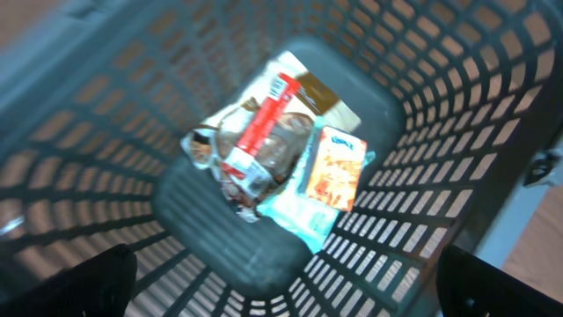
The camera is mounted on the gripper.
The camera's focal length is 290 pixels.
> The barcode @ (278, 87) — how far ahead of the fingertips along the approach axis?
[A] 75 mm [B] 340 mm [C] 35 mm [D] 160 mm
B
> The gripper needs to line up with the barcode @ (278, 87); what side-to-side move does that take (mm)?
6 mm left
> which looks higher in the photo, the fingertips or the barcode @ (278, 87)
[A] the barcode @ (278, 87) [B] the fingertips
A
